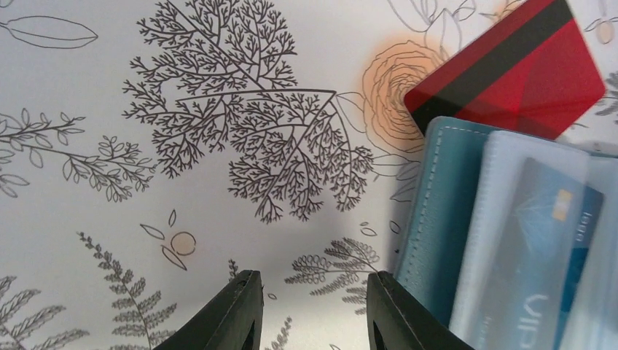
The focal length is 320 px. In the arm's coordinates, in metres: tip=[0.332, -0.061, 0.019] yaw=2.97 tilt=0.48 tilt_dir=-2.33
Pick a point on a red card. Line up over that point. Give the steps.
Red card: pixel (520, 83)
Going straight down, the gripper lands at: (306, 274)
Offset right in the picture ≈ 0.089 m
Offset up in the picture ≈ 0.067 m
Picture right, in the arm's axes = (cos(yaw), sin(yaw)) = (cos(2.97), sin(2.97)) = (-0.985, 0.171)
Picture up, in the arm's axes = (-sin(yaw), cos(yaw)) = (-0.171, -0.985)
Move = offset right * picture right + offset up * picture up = 0.089 * (-0.985, 0.171) + 0.067 * (-0.171, -0.985) = (-0.099, -0.051) m
Target = tip + move = (0.332, -0.061) + (-0.099, -0.051) = (0.233, -0.112) m
Length of the move = sqrt((-0.099)^2 + (-0.051)^2) = 0.111 m
Lined up before the move (within 0.02 m)? 0.111 >= 0.02, so no
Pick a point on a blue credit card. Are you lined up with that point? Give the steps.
Blue credit card: pixel (516, 322)
Going straight down, the gripper lands at: (306, 274)
Offset right in the picture ≈ 0.072 m
Offset up in the picture ≈ -0.020 m
Picture right, in the arm's axes = (cos(yaw), sin(yaw)) = (cos(2.97), sin(2.97)) = (-0.985, 0.171)
Picture up, in the arm's axes = (-sin(yaw), cos(yaw)) = (-0.171, -0.985)
Move = offset right * picture right + offset up * picture up = 0.072 * (-0.985, 0.171) + (-0.020) * (-0.171, -0.985) = (-0.067, 0.032) m
Target = tip + move = (0.332, -0.061) + (-0.067, 0.032) = (0.265, -0.029) m
Length of the move = sqrt((-0.067)^2 + 0.032^2) = 0.074 m
Lined up (within 0.02 m)? 0.074 >= 0.02, so no
